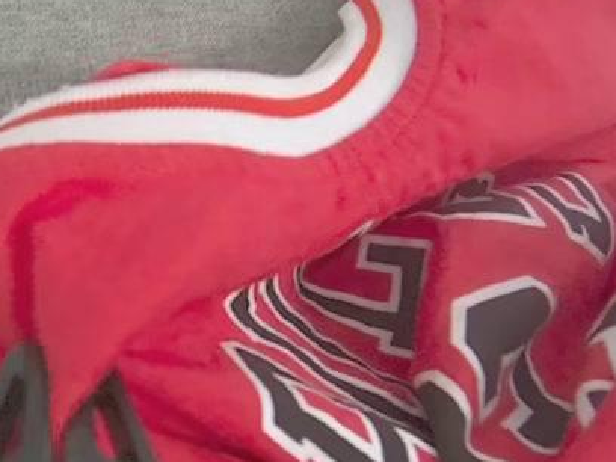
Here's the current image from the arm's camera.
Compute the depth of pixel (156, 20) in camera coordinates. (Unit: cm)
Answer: 19.6 cm.
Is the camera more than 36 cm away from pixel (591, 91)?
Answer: No.
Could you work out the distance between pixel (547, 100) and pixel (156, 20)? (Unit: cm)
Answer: 10.1 cm.
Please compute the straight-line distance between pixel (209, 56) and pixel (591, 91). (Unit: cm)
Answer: 10.0 cm.
